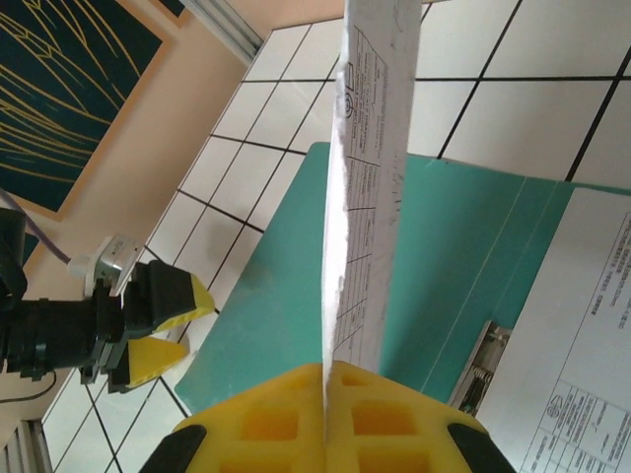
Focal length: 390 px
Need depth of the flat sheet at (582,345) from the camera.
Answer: Estimated at 21.3 centimeters.
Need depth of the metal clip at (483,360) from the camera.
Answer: Estimated at 24.1 centimeters.
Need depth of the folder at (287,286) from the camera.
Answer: Estimated at 37.5 centimeters.
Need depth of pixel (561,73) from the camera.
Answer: Estimated at 28.8 centimeters.
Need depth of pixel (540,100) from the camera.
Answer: Estimated at 29.0 centimeters.
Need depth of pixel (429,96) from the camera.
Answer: Estimated at 36.1 centimeters.
